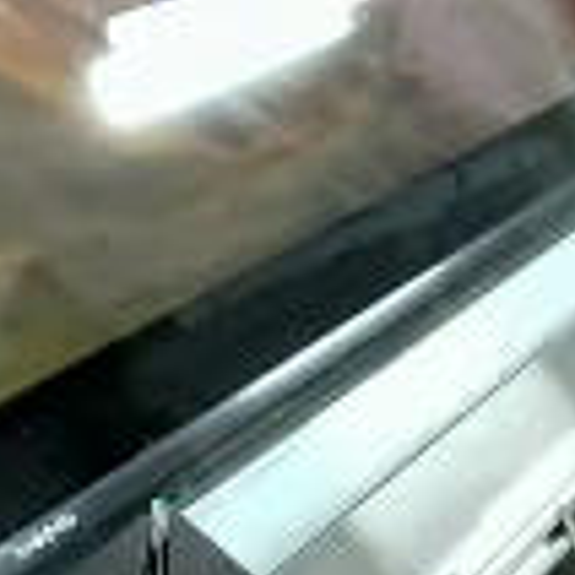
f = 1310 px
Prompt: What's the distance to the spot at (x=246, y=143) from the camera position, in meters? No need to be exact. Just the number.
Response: 0.57

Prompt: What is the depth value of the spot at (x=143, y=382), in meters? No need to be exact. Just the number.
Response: 0.50

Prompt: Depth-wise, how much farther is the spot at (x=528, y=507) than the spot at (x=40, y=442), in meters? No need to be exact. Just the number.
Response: 0.14

